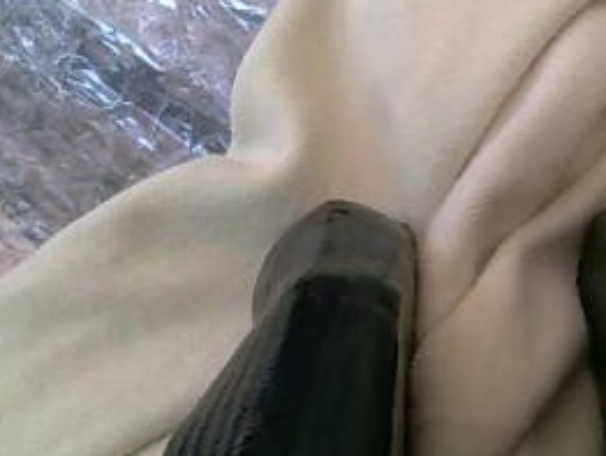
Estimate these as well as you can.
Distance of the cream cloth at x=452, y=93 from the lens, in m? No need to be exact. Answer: 0.10 meters
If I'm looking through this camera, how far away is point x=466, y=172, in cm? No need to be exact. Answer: 10 centimeters
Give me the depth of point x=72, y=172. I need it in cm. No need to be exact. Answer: 12 centimeters
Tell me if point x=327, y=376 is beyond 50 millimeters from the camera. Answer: Yep
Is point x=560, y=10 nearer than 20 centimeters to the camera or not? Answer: Yep
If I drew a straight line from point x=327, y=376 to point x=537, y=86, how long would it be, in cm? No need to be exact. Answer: 5 centimeters
